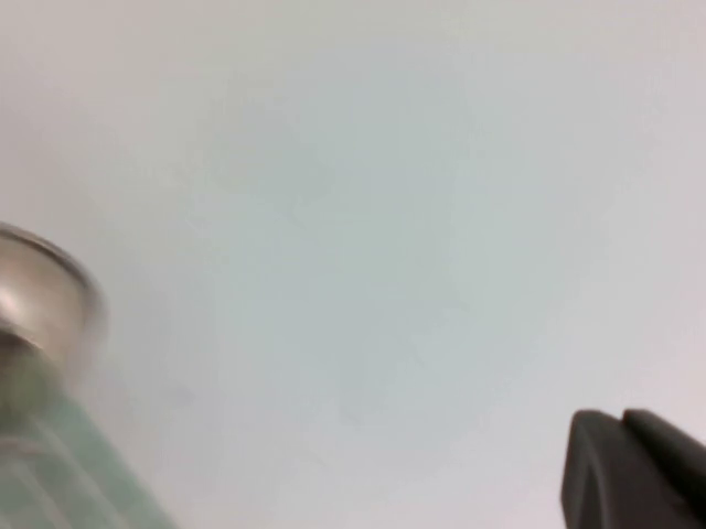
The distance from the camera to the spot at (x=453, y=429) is 50.0 cm.
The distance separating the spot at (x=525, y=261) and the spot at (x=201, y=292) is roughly 24.5 cm.
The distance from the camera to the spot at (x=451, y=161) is 46.8 cm.
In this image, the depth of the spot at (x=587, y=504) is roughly 10.6 cm.
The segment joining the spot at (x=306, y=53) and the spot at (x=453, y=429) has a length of 29.4 cm.
